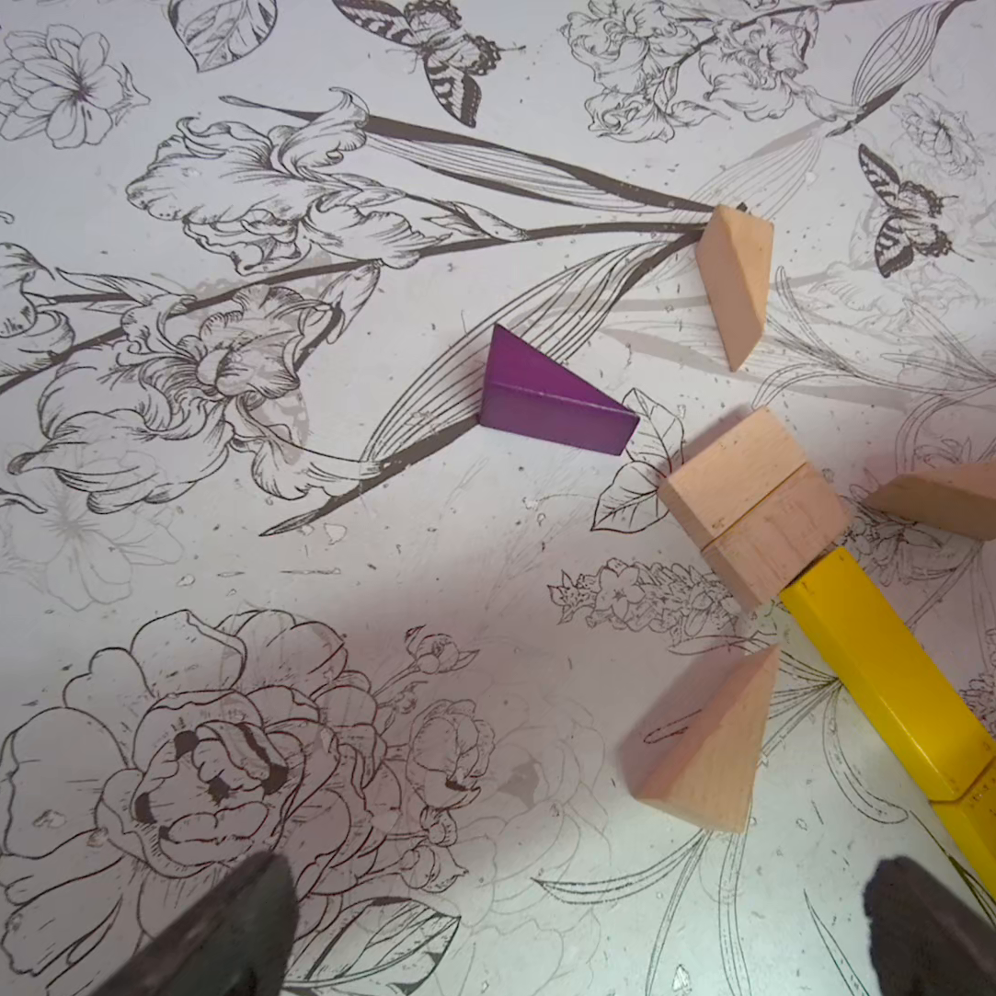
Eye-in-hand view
Which way, up or down in the image, would the yellow bar at [880, 659] have to slide to end up at the beige square hub at [754, 502]? Answer: Up.
Direction in the image for moving the purple wedge at [549, 395] to the yellow bar at [880, 659]? Answer up or down. Answer: Down.
In terms of width, is the purple wedge at [549, 395] smaller than 0.05m? Write 1 for yes and 0 for no. Answer: 1
What horizontal direction, left or right, takes the purple wedge at [549, 395] to the yellow bar at [880, 659] in this picture? Answer: Right.
Seen from the wrist camera, is moving the beige square hub at [754, 502] toward the purple wedge at [549, 395] a move to the right or to the left? Answer: Left.
